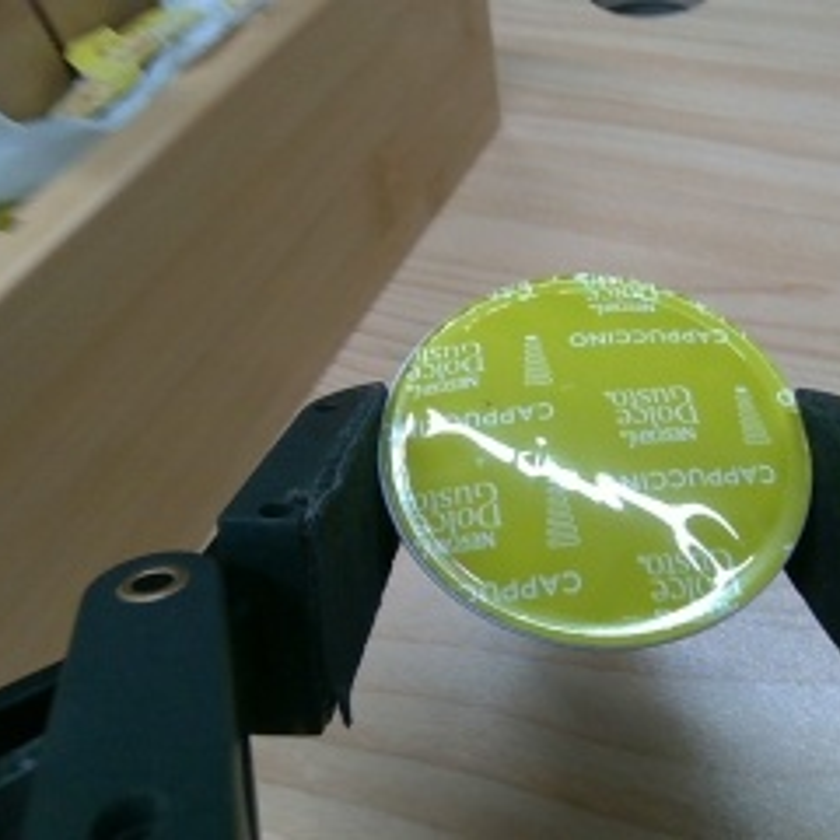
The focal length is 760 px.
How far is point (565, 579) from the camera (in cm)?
7.6
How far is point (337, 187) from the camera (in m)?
0.18
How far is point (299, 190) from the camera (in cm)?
16.4
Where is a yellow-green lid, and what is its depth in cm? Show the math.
Pixel: (596, 463)
Edges: (383, 460), (806, 460)
Span in pixels = 806 - 383 = 423 px
Physical span ~ 4.7 cm
Depth = focal length * physical span / span in pixels = 760 * 4.7 / 423 = 8.4 cm
